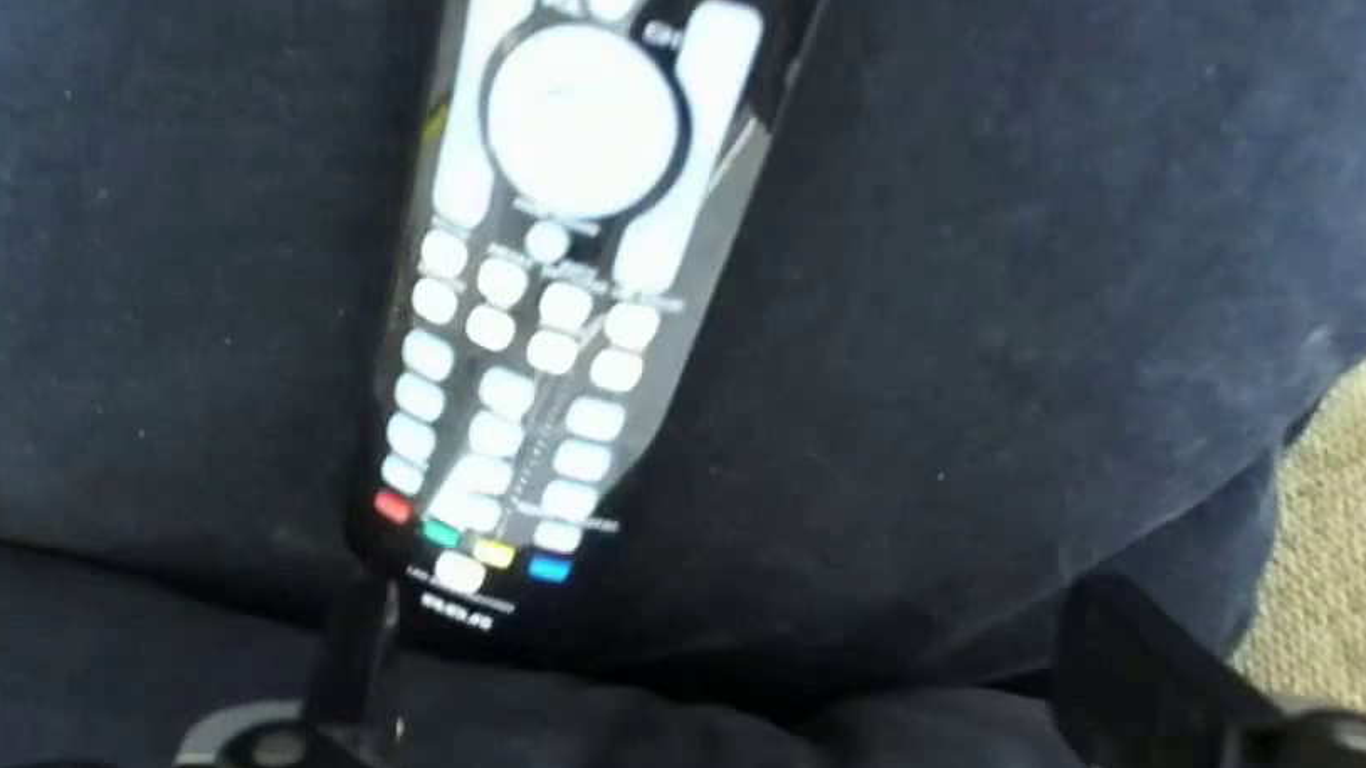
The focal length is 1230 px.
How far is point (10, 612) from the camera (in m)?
0.249
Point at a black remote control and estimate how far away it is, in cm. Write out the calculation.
Pixel: (580, 120)
Opposite edges: (424, 145), (725, 258)
Size in pixels = √((725 - 424)² + (258 - 145)²) = 322 px
Actual size ≈ 4.6 cm
Depth = focal length × actual size / size in pixels = 1230 × 4.6 / 322 = 17.6 cm
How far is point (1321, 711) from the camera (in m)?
0.121
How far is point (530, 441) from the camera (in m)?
0.200
